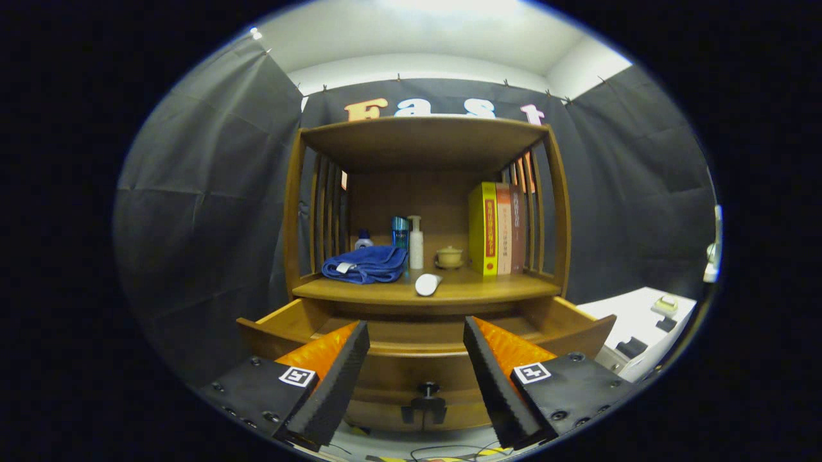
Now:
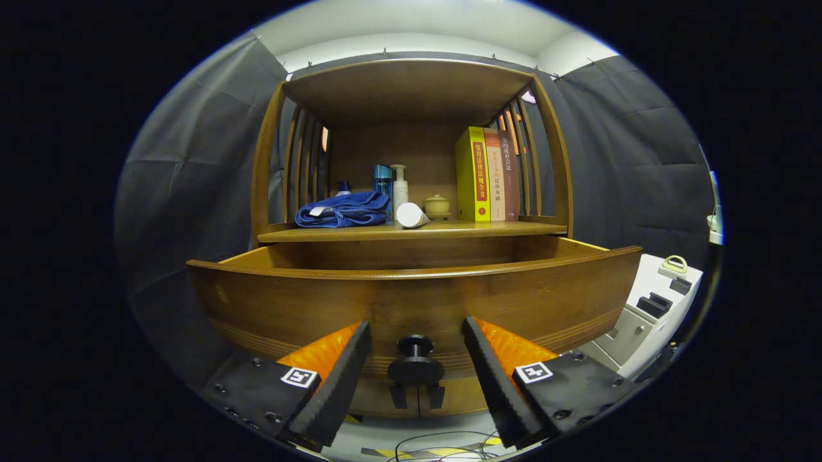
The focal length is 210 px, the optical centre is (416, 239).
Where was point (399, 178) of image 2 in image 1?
[415, 229]
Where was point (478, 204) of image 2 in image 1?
[486, 260]
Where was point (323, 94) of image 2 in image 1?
[343, 145]
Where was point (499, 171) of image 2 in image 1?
[508, 228]
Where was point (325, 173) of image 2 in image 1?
[346, 214]
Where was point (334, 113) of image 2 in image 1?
[353, 160]
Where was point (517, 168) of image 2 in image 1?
[525, 220]
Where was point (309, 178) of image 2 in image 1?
[332, 225]
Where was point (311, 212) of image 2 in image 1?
[337, 268]
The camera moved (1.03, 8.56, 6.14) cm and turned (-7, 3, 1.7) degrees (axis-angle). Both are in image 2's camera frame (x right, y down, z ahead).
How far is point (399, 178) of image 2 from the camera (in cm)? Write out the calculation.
In image 1: (415, 229)
Lens distortion: too large to triangulate
Depth: about 60.7 cm
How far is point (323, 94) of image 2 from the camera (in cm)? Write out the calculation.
In image 1: (343, 145)
Lens distortion: too large to triangulate
Depth: about 35.5 cm
